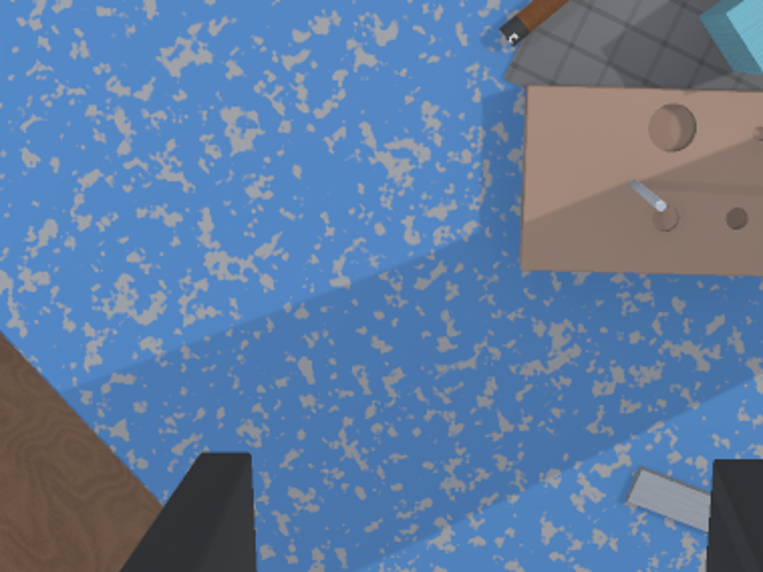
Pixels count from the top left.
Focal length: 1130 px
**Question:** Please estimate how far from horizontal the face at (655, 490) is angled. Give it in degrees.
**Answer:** 0 deg

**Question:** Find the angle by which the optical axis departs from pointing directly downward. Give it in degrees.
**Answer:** 13 deg

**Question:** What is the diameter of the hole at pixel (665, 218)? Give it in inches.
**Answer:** 0.5 in

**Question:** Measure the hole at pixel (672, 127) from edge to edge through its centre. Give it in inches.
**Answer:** 0.8 in

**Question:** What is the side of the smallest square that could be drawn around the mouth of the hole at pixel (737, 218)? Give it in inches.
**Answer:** 0.4 in

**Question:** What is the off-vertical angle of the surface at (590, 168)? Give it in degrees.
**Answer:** 90 deg

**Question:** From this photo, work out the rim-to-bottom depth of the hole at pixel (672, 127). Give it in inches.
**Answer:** 0.3 in

